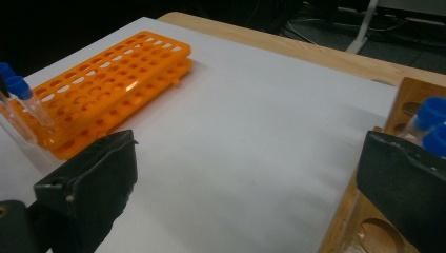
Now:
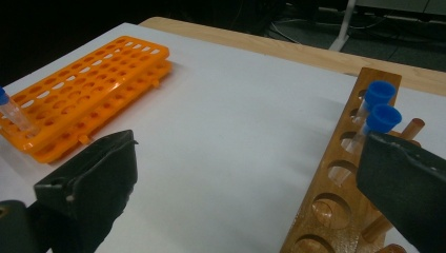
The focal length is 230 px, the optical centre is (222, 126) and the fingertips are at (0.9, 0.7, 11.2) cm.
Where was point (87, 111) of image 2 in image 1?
[107, 107]
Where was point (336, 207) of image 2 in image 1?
[375, 230]
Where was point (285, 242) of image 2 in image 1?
out of view
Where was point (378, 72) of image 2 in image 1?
[422, 83]
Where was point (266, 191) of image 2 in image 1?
[291, 203]
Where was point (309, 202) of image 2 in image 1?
[354, 228]
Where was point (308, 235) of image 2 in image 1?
out of view
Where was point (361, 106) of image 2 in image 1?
[411, 123]
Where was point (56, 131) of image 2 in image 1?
[76, 127]
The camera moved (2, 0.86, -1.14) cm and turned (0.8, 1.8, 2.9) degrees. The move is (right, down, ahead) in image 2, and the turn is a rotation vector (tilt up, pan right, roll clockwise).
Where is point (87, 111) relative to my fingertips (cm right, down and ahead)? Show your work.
In image 1: (107, 107)
Lens distortion: small, but the shift is too small to rely on once the turn is undone
Estimated depth ≈ 29.4 cm
Right of the camera = (x - centre x) * depth / focal length = (87 - 222) * 29.4 / 230 = -17.3 cm
Down from the camera = (y - centre y) * depth / focal length = (111 - 126) * 29.4 / 230 = -1.9 cm
From the fingertips = (right, down, depth) - fingertips = (-17.3, -1.9, 29.4) - (0.9, 0.7, 11.2) = (-18.2, -2.6, 18.2) cm
Would the fingertips close on that exact spot? no
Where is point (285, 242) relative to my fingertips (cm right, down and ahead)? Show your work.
In image 1: out of view, so can't triangulate
Estimated depth ≈ 13.0 cm
Right of the camera = (x - centre x) * depth / focal length = (285 - 222) * 13.0 / 230 = 3.6 cm
Down from the camera = (y - centre y) * depth / focal length = (242 - 126) * 13.0 / 230 = 6.6 cm
From the fingertips = (right, down, depth) - fingertips = (3.6, 6.6, 13.0) - (0.9, 0.7, 11.2) = (2.7, 5.9, 1.8) cm
Would the fingertips close on that exact spot? no
